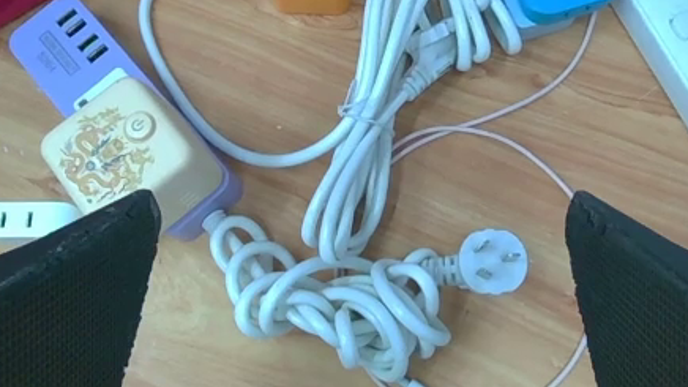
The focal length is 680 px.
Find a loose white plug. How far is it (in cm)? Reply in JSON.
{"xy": [493, 261], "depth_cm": 34.2}
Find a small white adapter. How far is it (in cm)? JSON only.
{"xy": [21, 218], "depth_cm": 30.6}
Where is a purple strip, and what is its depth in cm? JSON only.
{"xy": [63, 43], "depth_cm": 39.0}
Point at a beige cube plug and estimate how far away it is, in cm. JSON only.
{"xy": [111, 157], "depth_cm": 30.7}
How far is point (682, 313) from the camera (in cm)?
8.9
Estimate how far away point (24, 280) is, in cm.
9.6
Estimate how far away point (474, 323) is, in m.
0.368
